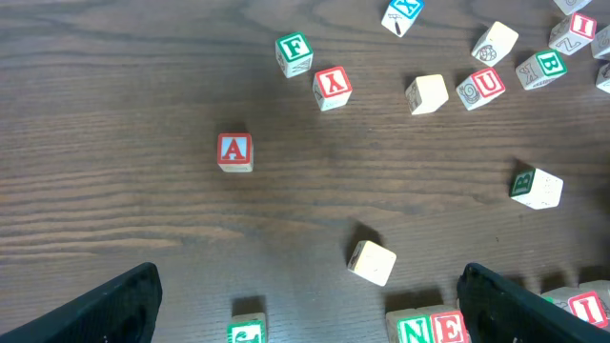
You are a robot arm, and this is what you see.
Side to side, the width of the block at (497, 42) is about 34 millimeters.
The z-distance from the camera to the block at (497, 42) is 342 millimeters.
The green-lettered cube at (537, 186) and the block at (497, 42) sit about 164 millimeters from each other.
